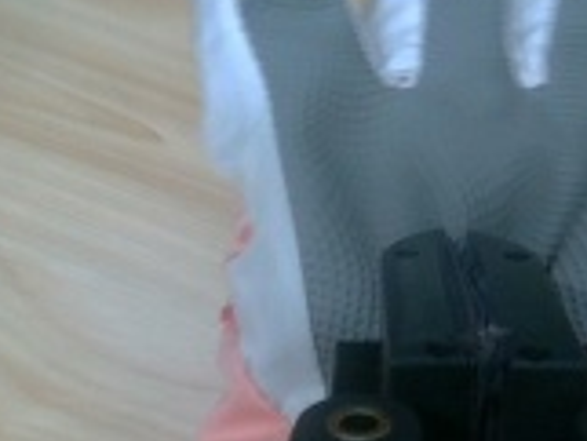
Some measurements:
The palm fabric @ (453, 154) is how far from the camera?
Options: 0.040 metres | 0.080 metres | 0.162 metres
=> 0.162 metres
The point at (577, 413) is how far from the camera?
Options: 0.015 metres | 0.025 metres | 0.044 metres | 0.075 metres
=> 0.075 metres
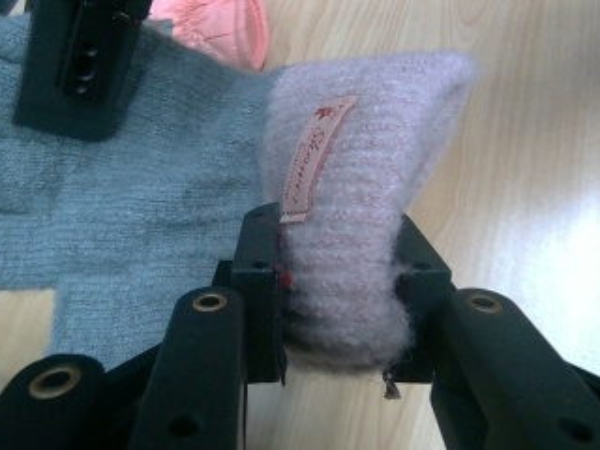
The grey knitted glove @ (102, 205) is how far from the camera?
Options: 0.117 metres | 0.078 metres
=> 0.117 metres
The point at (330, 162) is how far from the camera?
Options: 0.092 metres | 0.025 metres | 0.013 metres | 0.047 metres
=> 0.092 metres
